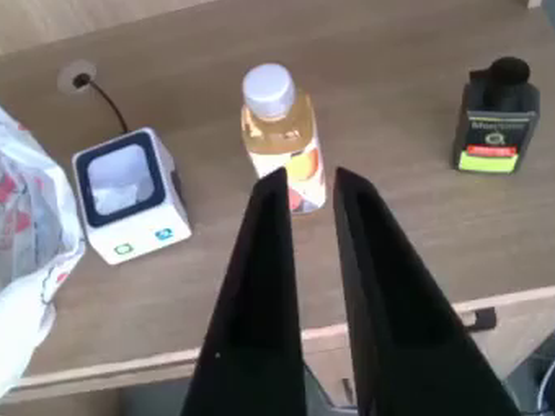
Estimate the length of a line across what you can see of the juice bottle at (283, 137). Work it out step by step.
Actual span ≈ 6.4 cm
Edges: (245, 145), (317, 132)
Apparent span = √((317 − 245)² + (145 − 132)²) = 73 px
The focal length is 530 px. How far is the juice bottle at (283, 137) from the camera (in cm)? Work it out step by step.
Depth = focal length × actual span ÷ apparent span = 530 × 6.4 ÷ 73 = 46.5 cm
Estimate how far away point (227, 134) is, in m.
0.647
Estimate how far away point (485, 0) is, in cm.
67.3
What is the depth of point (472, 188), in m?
0.551
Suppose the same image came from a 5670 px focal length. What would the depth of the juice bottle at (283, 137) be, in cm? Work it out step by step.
Depth = focal length × actual span ÷ apparent span = 5670 × 6.4 ÷ 73 = 497.1 cm
